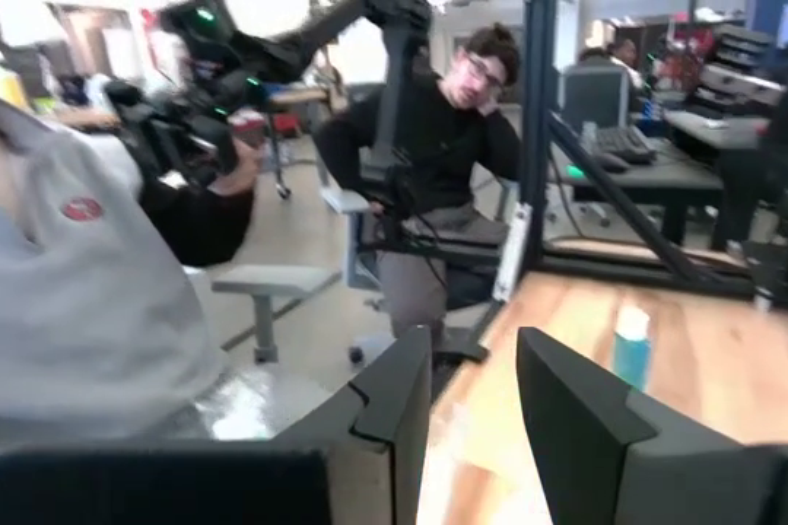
Camera view: the small blue bottle at [631, 334] left or right of the gripper?
=> right
